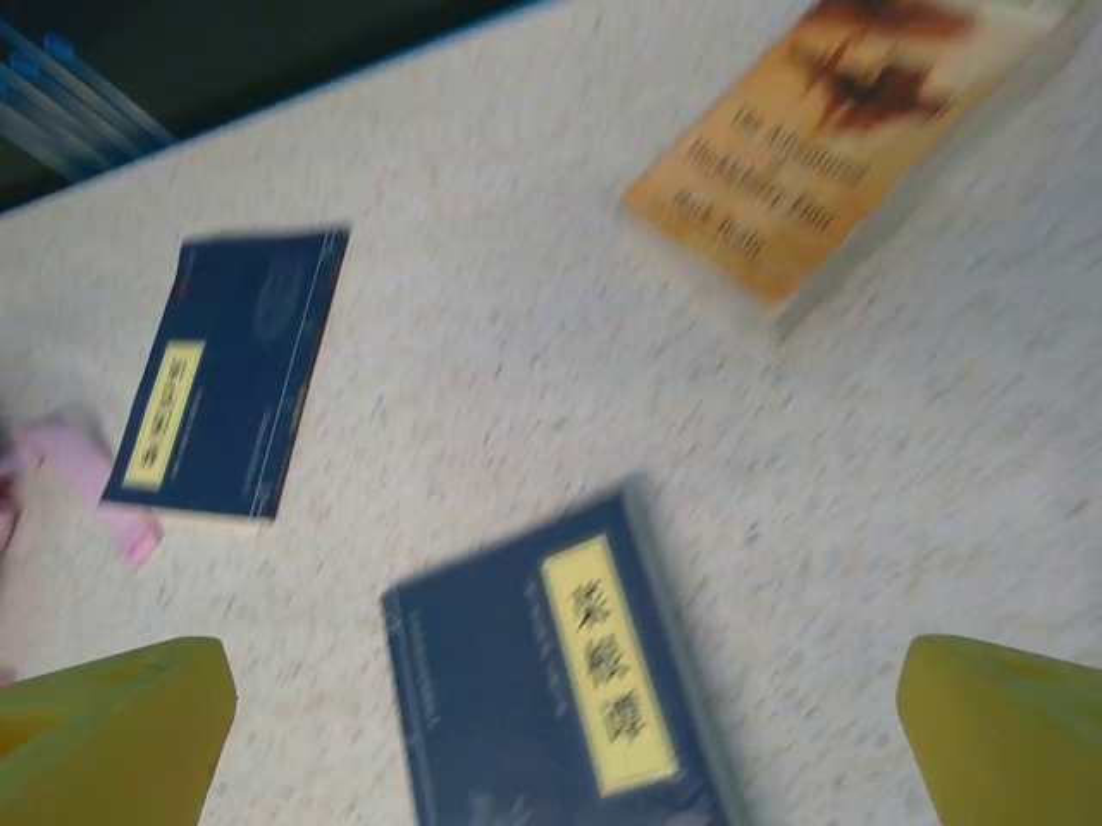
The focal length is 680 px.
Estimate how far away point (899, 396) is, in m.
0.269
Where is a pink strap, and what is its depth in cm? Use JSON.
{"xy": [52, 439], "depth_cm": 46.8}
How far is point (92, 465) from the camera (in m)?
0.442
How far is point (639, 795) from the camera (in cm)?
24.5
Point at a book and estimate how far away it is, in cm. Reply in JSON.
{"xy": [548, 689], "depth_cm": 27.2}
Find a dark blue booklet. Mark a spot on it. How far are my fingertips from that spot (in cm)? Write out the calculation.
Where the fingertips would meet: pixel (563, 670), depth ≈ 9.3 cm
Dark blue booklet: pixel (209, 439), depth ≈ 39.8 cm
Forward = object depth − fingertip depth = 39.8 − 9.3 = 30.5 cm
Right of the fingertips ≈ -20.6 cm
Down from the fingertips ≈ -2.3 cm
Total distance = √(forward² + right² + down²) = √(30.5² + (-20.6)² + (-2.3)²) = 36.9 cm
